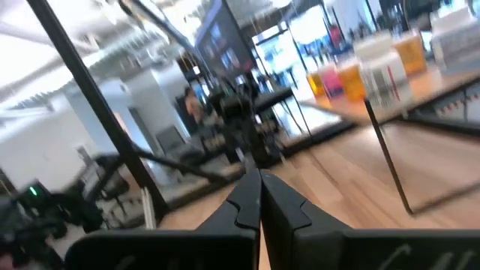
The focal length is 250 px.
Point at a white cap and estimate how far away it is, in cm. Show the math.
Position in the image: (376, 45)
Opposite edges: (370, 37), (377, 55)
Apparent span = √((377 − 370)² + (55 − 37)²) = 19 px
Actual span ≈ 2.4 cm
Depth = focal length × actual span ÷ apparent span = 250 × 2.4 ÷ 19 = 31.6 cm
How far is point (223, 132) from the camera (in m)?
0.57
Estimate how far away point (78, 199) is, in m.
0.83
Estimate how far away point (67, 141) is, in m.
3.68
